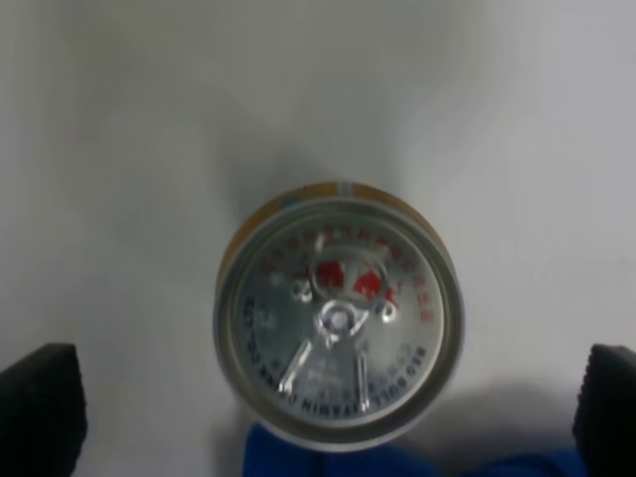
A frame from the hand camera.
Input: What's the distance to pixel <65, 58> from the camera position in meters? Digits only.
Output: 0.219
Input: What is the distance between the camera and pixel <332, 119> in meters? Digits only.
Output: 0.224
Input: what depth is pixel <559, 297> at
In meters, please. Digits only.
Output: 0.231
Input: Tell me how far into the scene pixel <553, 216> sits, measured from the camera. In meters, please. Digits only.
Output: 0.229
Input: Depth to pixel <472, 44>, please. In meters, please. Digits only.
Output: 0.225
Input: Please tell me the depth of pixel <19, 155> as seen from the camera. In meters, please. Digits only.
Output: 0.221
